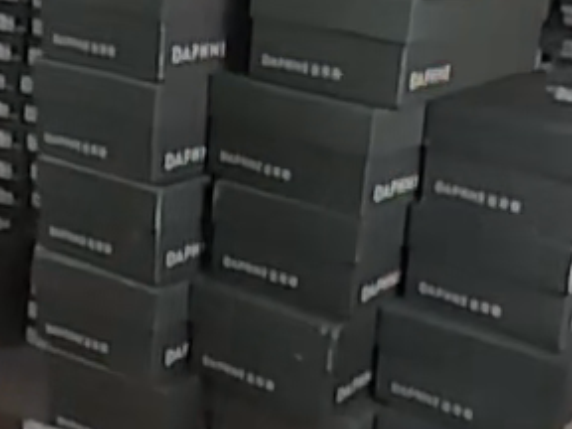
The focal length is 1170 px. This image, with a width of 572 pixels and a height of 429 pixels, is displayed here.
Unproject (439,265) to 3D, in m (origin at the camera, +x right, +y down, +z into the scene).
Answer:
(0.136, 0.045, 1.050)

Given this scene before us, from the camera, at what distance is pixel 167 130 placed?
1036mm

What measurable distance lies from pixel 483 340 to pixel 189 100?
13.26 inches

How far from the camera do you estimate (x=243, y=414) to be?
111.4cm

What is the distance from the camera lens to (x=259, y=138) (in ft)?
3.461

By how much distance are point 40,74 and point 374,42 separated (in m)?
0.330

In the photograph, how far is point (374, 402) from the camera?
1089 mm

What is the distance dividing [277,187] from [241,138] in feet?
0.190

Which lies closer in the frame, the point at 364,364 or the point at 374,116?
the point at 374,116

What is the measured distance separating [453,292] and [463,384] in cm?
8.2

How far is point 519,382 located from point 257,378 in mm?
233

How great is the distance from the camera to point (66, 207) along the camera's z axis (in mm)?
1105

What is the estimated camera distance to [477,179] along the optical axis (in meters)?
1.015

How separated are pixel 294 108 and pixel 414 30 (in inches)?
5.20

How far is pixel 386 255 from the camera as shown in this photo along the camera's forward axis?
40.90 inches

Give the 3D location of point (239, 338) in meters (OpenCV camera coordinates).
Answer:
(-0.044, 0.115, 1.086)

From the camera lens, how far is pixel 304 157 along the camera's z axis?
102.9 centimetres

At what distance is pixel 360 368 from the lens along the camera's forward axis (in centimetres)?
106.6

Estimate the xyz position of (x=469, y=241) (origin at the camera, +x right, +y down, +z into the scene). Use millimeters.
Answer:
(160, 23, 1030)

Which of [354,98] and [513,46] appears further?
[513,46]
